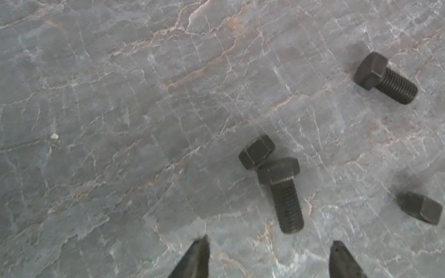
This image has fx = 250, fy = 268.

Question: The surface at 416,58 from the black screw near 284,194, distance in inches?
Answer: 5.7 inches

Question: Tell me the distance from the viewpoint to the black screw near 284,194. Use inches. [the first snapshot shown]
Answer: 5.8 inches

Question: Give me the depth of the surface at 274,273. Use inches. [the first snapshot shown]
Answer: 6.3 inches

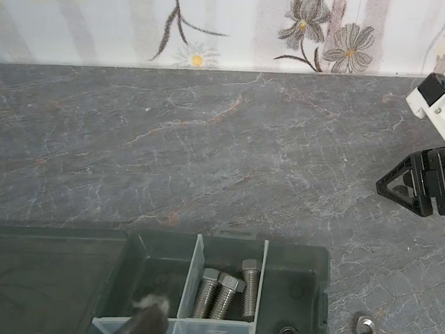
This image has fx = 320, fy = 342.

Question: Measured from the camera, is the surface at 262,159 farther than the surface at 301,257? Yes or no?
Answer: yes

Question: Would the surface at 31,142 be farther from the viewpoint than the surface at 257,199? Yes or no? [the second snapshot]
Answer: yes

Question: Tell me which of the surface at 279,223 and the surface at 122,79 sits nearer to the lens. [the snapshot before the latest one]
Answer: the surface at 279,223

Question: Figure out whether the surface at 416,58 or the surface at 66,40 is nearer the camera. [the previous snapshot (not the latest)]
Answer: the surface at 416,58

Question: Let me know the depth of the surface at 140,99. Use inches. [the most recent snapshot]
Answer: 21.6 inches

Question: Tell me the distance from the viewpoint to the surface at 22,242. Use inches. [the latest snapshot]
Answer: 16.7 inches

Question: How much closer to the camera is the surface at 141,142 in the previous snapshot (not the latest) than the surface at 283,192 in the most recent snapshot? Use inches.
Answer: 9.8 inches

